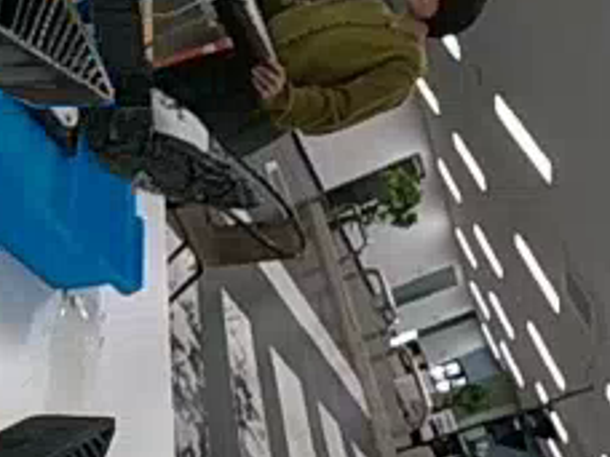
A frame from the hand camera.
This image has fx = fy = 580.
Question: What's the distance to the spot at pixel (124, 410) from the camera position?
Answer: 0.58 m

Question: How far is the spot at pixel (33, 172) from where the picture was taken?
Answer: 0.62 m

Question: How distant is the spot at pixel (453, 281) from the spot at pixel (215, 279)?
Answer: 5.17 m

